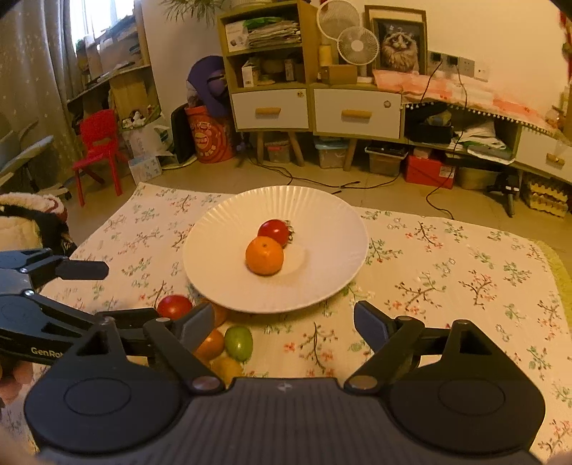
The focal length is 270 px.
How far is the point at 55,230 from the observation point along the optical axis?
464 millimetres

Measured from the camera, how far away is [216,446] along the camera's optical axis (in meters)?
0.035

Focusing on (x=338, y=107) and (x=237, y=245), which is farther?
(x=338, y=107)

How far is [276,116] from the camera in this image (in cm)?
107.8

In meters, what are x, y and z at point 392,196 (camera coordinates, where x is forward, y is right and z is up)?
(0.985, 0.432, 0.185)

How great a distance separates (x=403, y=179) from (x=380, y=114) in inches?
12.34

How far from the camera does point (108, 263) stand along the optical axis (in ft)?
1.155

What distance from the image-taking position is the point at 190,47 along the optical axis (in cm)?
119.1

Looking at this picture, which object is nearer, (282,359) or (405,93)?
(282,359)

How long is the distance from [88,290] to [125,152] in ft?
4.867

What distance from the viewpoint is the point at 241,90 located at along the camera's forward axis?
104.8 cm

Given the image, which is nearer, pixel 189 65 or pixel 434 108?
pixel 434 108

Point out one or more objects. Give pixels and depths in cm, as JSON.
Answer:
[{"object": "red chair", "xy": [98, 143], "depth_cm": 130.6}, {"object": "white ribbed plate", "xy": [215, 258], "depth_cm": 30.3}, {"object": "green fruit", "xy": [238, 342], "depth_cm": 22.1}, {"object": "orange", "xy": [265, 256], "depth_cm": 28.2}, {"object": "red tomato", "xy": [274, 231], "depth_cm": 31.2}, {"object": "flowered cloth", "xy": [447, 272], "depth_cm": 26.8}]

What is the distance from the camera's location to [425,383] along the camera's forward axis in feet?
0.163

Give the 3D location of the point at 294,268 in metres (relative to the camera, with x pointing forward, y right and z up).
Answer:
(0.300, 0.012, -0.028)

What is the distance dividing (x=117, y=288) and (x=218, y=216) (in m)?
0.175

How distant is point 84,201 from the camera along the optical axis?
4.255ft

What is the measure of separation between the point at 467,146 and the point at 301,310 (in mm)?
1007
